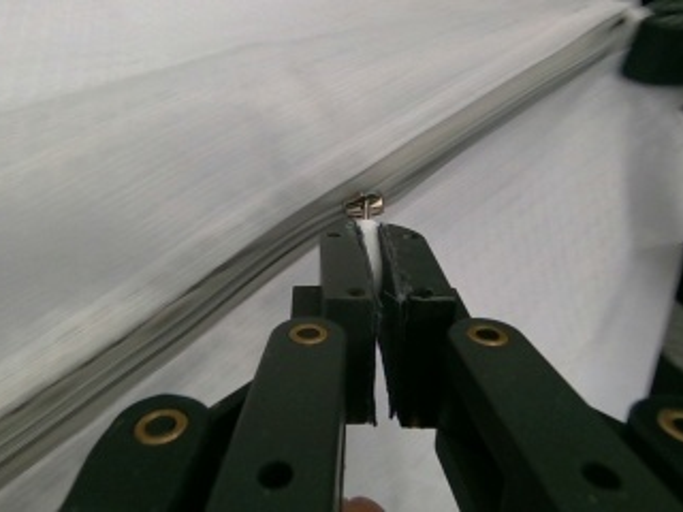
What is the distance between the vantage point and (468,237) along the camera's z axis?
207 mm

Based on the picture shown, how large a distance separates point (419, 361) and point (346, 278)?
0.065 ft

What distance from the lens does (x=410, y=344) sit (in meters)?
0.08

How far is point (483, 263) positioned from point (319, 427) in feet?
0.54

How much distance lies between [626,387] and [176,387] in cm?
18.6

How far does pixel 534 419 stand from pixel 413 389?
1.15 inches

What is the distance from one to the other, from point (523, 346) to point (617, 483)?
23mm

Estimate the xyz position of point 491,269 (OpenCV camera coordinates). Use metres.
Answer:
(0.065, 0.006, 0.203)

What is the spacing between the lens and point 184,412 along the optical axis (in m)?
0.06

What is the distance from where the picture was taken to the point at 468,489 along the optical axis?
0.07 meters

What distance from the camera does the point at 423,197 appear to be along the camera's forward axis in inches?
8.20

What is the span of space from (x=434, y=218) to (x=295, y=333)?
5.72 inches

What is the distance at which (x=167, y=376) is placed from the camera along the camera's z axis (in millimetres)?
128

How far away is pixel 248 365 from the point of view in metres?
0.14

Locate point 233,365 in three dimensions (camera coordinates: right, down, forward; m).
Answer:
(-0.032, 0.033, 0.137)

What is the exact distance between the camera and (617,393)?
0.654 feet

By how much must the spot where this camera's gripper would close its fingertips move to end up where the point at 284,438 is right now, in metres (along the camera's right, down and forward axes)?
(-0.012, 0.014, -0.061)

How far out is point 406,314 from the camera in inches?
3.06

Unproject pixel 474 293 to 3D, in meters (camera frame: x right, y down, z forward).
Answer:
(0.055, 0.015, 0.195)

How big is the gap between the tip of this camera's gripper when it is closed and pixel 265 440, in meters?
0.06
